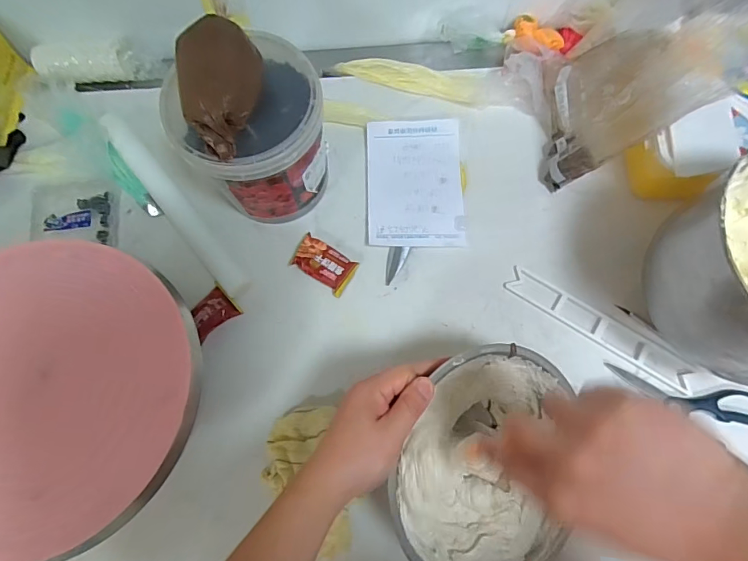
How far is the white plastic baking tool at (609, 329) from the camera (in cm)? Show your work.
Opposite edges: (506, 281), (690, 391)
Actual size across the line of sight ~ 27.0 cm
Size in the image = sqrt((690 - 506)**2 + (391 - 281)**2) = 214 px
Focal length ~ 440 px
Distance from the camera = focal length * actual size / size in the image = 440 * 27.0 / 214 = 55.5 cm
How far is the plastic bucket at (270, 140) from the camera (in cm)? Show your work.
Opposite edges: (253, 30), (253, 220)
Actual size across the line of sight ~ 23.1 cm
Size in the image = 220 - 30 = 190 px
Distance from the camera = focal length * actual size / size in the image = 440 * 23.1 / 190 = 53.5 cm
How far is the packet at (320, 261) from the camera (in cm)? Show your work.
Opposite edges: (296, 248), (349, 282)
Actual size across the line of sight ~ 8.3 cm
Size in the image = sqrt((349 - 296)**2 + (282 - 248)**2) = 63 px
Distance from the camera = focal length * actual size / size in the image = 440 * 8.3 / 63 = 58.0 cm
